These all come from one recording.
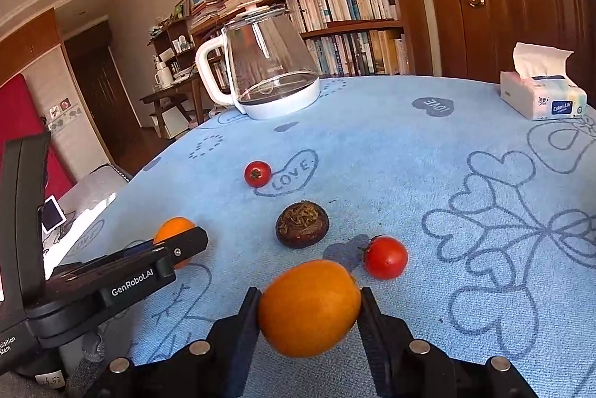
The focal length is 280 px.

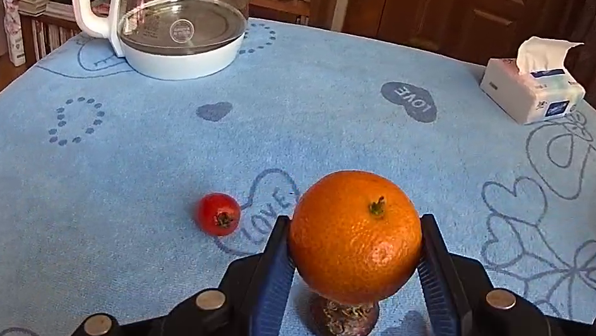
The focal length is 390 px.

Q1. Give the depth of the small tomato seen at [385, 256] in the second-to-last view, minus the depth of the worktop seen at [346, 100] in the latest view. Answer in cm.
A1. -24.6 cm

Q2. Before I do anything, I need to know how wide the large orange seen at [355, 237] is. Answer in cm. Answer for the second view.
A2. Approx. 3.6 cm

